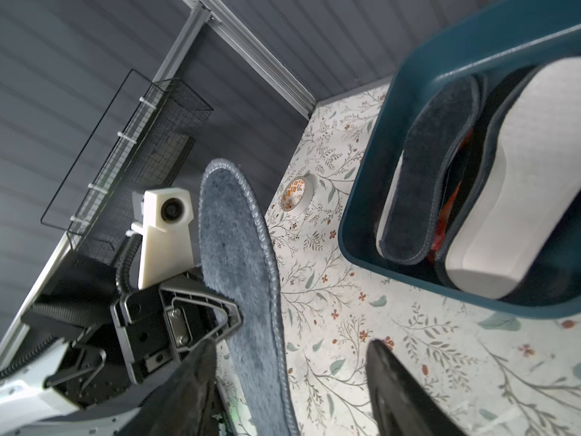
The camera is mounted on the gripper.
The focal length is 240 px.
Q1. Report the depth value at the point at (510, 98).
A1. 0.280 meters

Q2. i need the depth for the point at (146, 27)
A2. 0.568 meters

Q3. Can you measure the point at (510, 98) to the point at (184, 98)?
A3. 0.648 meters

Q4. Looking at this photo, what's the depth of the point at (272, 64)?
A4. 0.705 meters

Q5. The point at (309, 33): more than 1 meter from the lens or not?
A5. no

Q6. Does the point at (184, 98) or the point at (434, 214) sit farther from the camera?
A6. the point at (184, 98)

